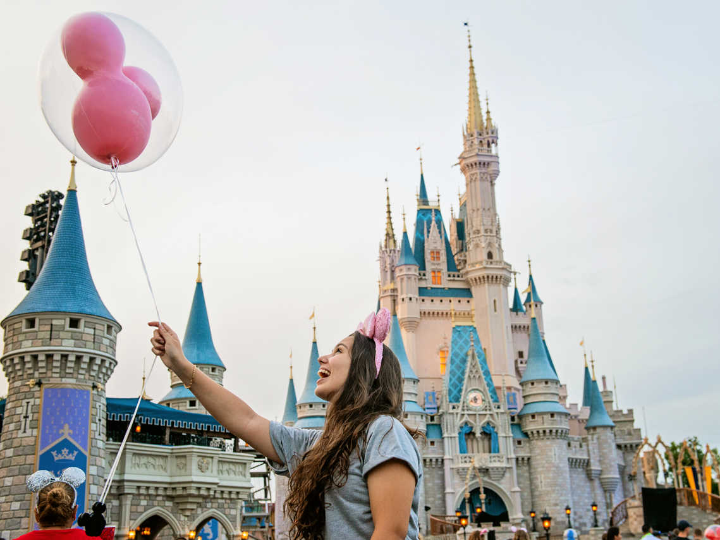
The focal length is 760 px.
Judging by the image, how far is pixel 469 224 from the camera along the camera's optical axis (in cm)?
5765

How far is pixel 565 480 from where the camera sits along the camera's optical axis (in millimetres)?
46787

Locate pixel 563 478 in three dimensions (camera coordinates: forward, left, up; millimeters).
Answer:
(46664, -12468, -12793)

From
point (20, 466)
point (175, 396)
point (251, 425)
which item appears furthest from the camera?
point (175, 396)

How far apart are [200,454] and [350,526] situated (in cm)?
2381

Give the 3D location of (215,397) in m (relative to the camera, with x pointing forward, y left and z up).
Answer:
(2.96, 0.56, -0.49)

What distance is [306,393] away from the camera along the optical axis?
4704cm

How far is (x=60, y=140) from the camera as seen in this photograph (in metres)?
4.88

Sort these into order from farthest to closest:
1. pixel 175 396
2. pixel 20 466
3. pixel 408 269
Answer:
pixel 408 269 → pixel 175 396 → pixel 20 466

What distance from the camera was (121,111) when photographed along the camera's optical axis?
14.8 feet

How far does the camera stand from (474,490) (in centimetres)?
4604

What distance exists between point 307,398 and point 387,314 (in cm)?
4488

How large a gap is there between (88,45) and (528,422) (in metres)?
47.7

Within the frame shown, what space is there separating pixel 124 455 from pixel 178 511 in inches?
106

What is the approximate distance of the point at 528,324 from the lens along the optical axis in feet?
197

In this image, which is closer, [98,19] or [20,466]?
[98,19]

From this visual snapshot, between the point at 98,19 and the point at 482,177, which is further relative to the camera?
the point at 482,177

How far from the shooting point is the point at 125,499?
23040 millimetres

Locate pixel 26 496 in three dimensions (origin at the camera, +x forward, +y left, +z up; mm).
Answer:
(19824, 8604, -5845)

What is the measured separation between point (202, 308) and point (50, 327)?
11932mm

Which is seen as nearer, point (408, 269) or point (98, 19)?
point (98, 19)

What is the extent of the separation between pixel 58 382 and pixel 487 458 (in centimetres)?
3141

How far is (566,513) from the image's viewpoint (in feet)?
148
